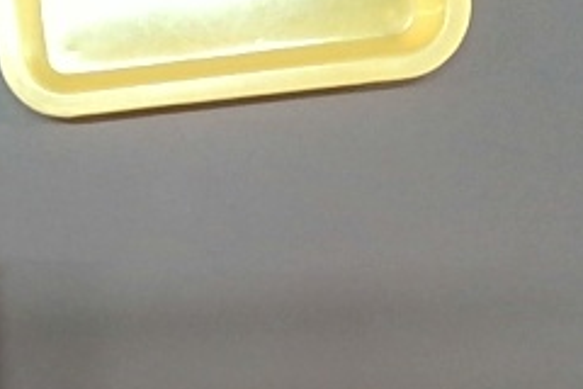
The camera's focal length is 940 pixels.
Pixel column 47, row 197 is 0.0 centimetres above the tabletop.
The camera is 57.3 centimetres above the tabletop.
